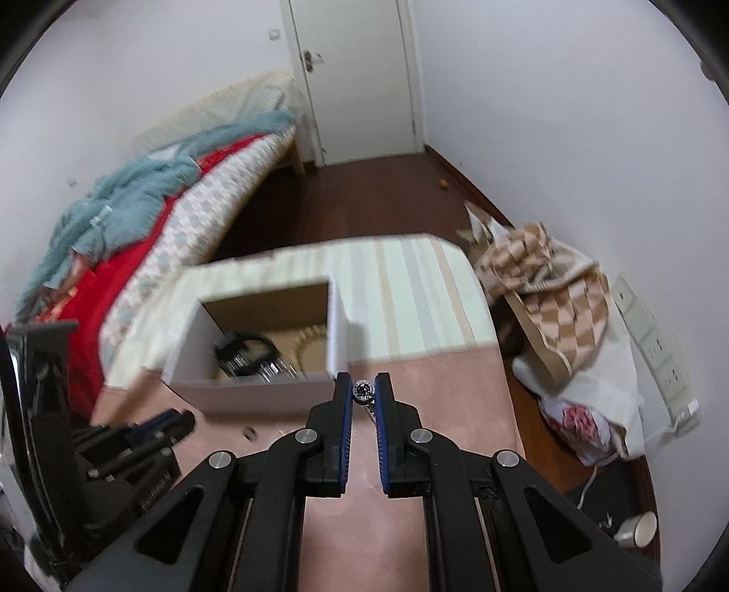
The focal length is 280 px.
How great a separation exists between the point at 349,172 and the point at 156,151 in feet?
5.679

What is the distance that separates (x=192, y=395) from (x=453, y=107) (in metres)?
1.806

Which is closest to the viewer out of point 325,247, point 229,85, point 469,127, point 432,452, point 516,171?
point 432,452

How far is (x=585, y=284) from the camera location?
1.757 ft

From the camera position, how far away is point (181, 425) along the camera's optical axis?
165 millimetres

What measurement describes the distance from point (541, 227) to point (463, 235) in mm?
287

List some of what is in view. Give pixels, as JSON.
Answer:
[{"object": "round jewelled pendant", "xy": [363, 390]}]

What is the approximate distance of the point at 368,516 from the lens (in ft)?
0.616

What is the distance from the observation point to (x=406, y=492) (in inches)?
2.43

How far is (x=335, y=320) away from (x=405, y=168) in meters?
1.953

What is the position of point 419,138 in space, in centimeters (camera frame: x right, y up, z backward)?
(47.2, 143.3, -200.7)

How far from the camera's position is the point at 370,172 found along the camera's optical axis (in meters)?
1.873

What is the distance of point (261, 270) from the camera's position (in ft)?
1.403

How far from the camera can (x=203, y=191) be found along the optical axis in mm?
762

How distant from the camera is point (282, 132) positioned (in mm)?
1416

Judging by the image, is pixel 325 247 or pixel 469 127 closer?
pixel 325 247

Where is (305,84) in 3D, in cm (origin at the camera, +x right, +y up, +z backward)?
(-44.0, 170.5, -159.6)

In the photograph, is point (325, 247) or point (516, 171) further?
point (516, 171)
